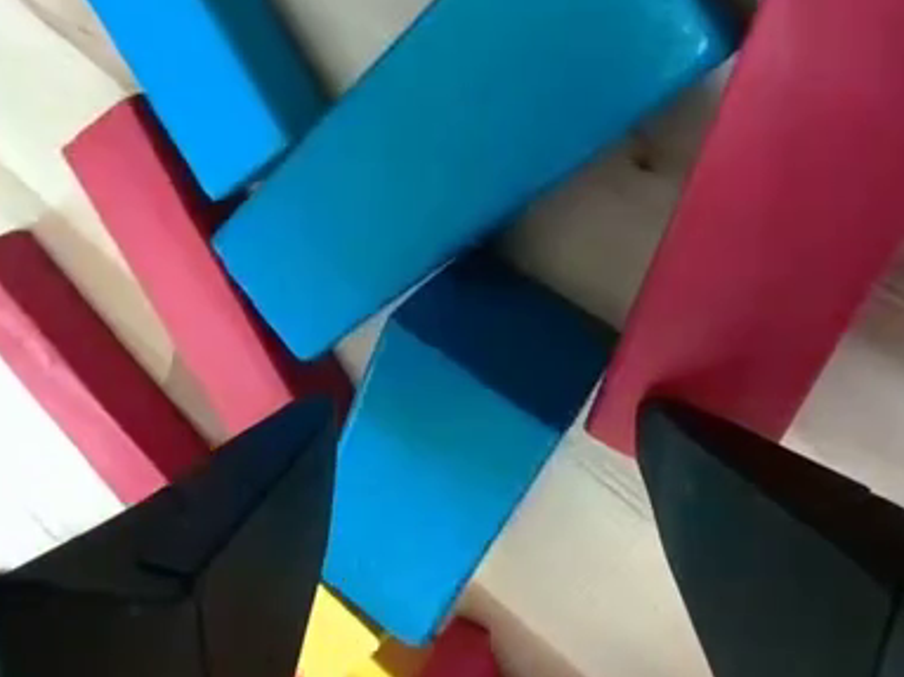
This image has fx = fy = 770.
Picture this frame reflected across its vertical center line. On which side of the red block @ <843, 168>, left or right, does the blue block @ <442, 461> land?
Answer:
right
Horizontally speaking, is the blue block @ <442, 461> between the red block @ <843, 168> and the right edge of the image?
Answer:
no
